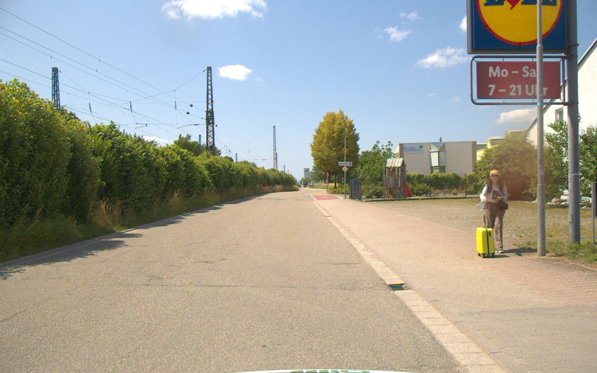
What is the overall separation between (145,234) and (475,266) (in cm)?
963

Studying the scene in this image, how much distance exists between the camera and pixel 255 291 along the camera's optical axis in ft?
23.2

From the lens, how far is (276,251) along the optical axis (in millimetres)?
11160

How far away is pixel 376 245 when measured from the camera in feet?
39.4

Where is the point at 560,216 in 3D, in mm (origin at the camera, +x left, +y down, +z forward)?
(-8563, 1037, 16725)

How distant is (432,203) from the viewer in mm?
29285

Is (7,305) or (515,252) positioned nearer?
(7,305)

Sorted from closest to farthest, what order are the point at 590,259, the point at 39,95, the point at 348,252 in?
1. the point at 590,259
2. the point at 348,252
3. the point at 39,95

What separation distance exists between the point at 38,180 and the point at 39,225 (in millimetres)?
1756

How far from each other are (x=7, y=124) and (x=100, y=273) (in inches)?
192

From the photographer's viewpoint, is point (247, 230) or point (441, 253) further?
point (247, 230)

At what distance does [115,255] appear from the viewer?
10265 millimetres

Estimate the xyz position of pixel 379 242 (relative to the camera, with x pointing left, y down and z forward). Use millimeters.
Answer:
(-1927, 1416, 12642)

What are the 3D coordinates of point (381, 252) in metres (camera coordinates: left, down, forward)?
(-1.69, 1.43, 10.89)

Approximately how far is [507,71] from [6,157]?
10626 mm

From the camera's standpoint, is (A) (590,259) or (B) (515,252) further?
(B) (515,252)

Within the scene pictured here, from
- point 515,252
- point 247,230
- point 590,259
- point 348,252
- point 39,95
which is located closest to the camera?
point 590,259

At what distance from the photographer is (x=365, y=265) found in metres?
9.35

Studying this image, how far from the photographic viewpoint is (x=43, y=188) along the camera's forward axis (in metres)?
11.9

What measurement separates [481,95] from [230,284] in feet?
19.6

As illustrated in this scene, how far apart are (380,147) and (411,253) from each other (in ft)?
190

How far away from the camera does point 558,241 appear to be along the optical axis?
419 inches

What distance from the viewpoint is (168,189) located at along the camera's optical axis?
26.5 metres
